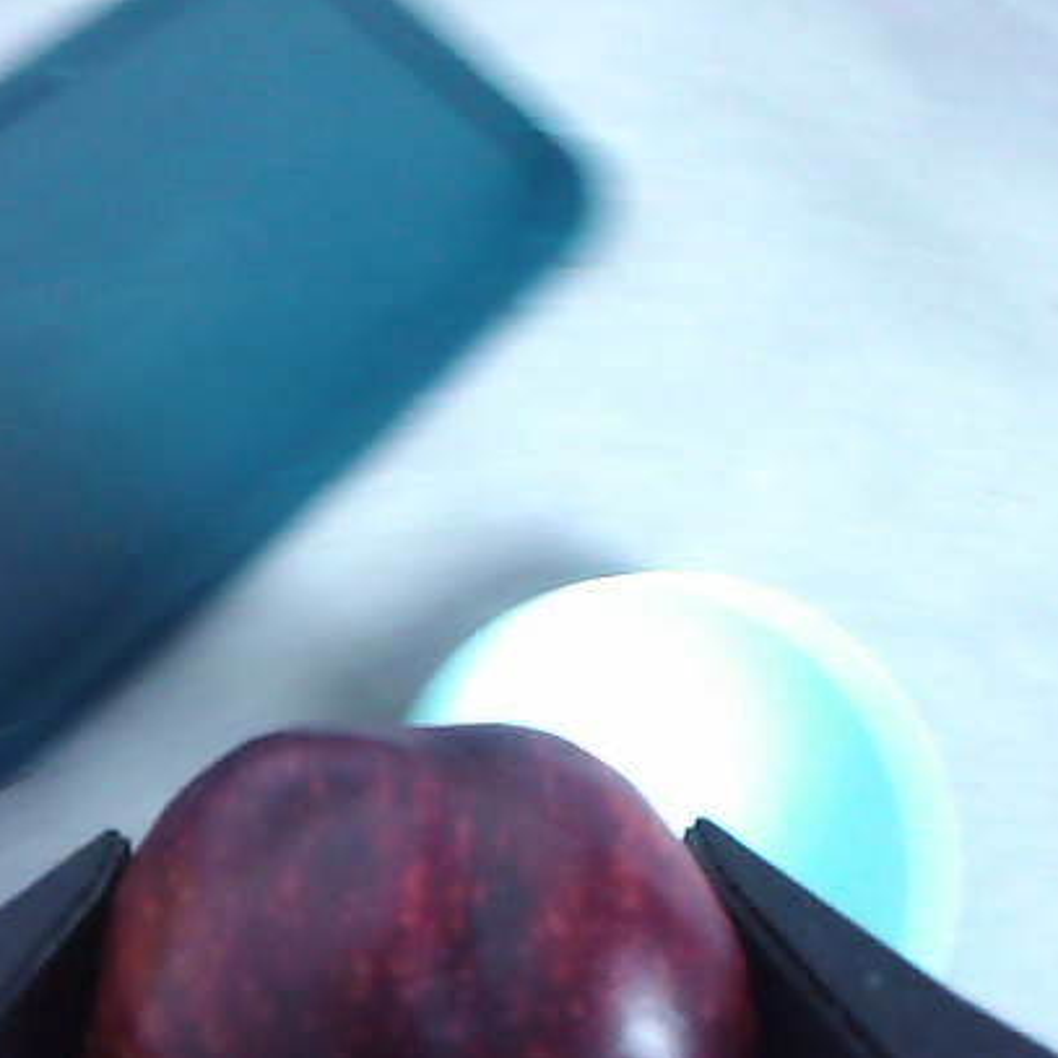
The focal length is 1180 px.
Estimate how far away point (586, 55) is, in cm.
39.1
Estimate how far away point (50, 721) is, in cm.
29.6
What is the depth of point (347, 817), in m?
0.091
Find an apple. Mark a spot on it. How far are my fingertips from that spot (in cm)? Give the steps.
Where the fingertips would meet: at (421, 859), depth ≈ 12.3 cm
Apple: at (419, 963), depth ≈ 8.2 cm
Forward = object depth - fingertip depth = 8.2 - 12.3 = -4.1 cm
Right of the fingertips ≈ 0.0 cm
Down from the fingertips ≈ -0.3 cm
Distance = √(forward² + right² + down²) = √((-4.1)² + 0.0² + (-0.3)²) = 4.1 cm
